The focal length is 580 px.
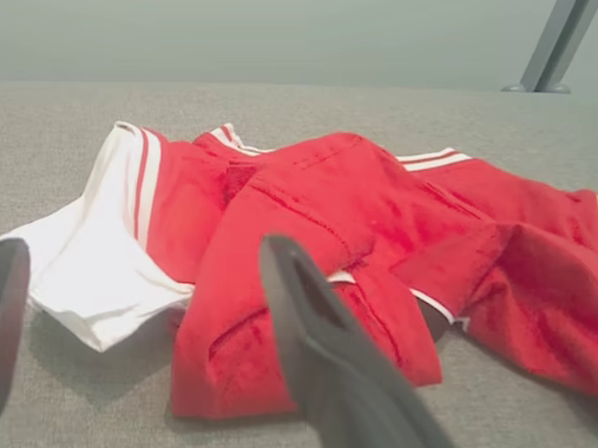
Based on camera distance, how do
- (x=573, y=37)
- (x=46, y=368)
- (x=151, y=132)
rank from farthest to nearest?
(x=573, y=37) → (x=151, y=132) → (x=46, y=368)

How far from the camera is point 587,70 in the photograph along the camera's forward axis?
945mm

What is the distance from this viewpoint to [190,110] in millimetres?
426

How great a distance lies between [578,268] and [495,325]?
0.040m

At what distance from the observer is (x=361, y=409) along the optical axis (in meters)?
0.073

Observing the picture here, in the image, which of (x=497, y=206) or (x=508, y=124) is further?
(x=508, y=124)

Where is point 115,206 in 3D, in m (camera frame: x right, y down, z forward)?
(-0.078, -0.007, 0.242)

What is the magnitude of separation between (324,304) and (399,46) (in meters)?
0.799

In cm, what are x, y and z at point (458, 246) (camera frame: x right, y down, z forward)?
(6.4, 1.0, 26.6)

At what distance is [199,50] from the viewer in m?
0.769

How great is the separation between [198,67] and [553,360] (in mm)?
624

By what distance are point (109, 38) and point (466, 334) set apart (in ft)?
2.013

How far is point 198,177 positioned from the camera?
323 millimetres

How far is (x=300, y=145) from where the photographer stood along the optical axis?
0.365m

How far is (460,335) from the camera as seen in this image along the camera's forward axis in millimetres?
289

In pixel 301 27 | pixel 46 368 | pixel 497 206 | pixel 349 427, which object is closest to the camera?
pixel 349 427

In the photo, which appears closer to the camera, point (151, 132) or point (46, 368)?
point (46, 368)

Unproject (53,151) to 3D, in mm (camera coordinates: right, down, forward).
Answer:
(-154, -46, 348)

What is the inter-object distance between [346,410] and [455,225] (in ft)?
0.849

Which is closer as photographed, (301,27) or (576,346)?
(576,346)

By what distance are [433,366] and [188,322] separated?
9.6 cm

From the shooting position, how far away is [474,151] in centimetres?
43.5

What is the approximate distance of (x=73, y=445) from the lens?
20.6 cm
